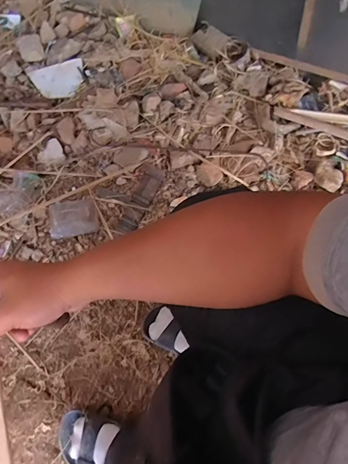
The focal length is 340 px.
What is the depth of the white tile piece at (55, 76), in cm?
103.3
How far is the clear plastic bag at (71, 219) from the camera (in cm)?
85.0
